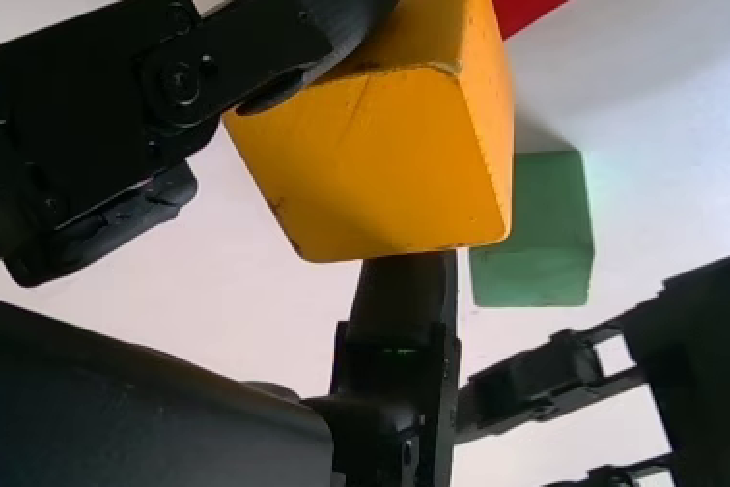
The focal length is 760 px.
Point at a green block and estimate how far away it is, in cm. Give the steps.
Pixel: (537, 267)
Edges: (532, 155), (532, 306)
Span in pixels = 306 - 155 = 151 px
Physical span ≈ 6.2 cm
Distance from the camera = focal length × physical span / span in pixels = 760 × 6.2 / 151 = 31.2 cm
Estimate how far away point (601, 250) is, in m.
0.357
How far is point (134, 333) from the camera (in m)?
0.510
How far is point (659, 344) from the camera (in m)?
0.258
